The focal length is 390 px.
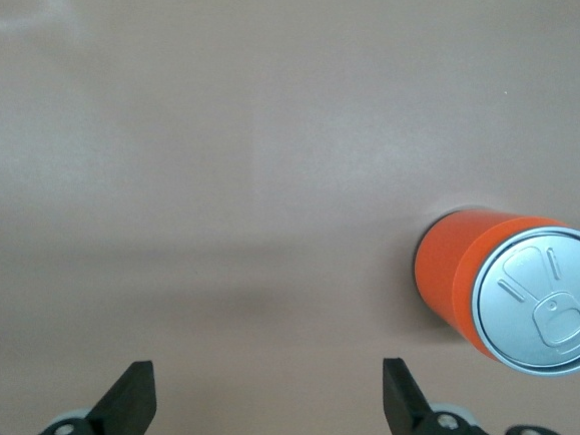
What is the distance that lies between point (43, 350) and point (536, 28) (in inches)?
37.37

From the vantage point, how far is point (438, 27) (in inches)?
23.07

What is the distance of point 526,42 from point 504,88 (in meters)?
0.07

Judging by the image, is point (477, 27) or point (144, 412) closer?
point (144, 412)

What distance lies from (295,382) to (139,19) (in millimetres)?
635

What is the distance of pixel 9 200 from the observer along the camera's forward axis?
643 millimetres

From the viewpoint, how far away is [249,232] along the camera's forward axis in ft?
2.06

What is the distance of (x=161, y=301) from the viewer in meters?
0.64

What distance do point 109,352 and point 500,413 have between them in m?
0.67

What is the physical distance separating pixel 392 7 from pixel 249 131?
28.6 centimetres

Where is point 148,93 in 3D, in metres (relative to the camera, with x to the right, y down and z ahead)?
(-0.223, -0.196, 0.617)

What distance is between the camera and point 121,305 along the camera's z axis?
0.65m

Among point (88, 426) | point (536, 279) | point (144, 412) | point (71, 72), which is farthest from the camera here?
point (71, 72)

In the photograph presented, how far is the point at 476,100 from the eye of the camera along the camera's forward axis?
59.1 cm

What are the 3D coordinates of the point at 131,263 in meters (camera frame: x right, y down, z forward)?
(-0.262, 0.075, 0.641)

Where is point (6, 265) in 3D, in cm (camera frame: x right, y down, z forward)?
(-47.8, 8.0, 65.2)

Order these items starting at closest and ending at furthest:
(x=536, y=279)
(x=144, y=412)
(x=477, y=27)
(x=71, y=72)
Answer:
1. (x=144, y=412)
2. (x=536, y=279)
3. (x=477, y=27)
4. (x=71, y=72)

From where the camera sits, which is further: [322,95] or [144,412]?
[322,95]

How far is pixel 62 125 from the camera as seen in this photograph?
2.061ft

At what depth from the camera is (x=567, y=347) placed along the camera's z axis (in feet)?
1.37

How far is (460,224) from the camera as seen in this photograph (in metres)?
0.53

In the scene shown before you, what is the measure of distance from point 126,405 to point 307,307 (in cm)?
52.0
